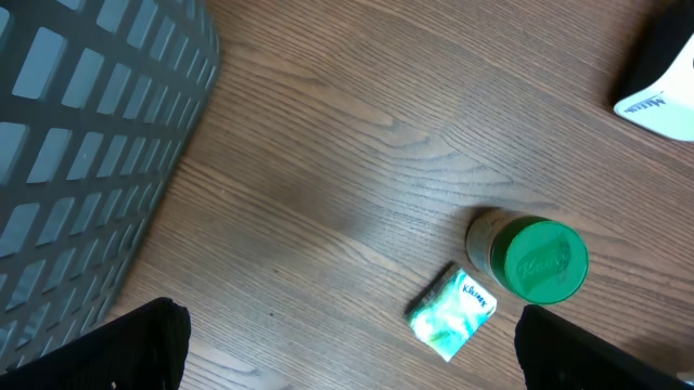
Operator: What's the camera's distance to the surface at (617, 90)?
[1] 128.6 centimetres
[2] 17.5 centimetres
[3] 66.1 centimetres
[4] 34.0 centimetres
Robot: [4]
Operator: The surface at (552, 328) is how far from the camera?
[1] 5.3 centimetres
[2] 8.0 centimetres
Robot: [2]
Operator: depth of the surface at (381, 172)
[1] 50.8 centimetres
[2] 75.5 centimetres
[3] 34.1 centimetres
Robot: [3]
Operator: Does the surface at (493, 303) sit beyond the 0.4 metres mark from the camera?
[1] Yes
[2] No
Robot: [2]
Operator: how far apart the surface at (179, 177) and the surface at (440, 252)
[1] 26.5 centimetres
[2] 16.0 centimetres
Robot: [1]
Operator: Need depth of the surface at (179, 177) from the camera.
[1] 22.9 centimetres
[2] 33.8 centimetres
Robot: [2]
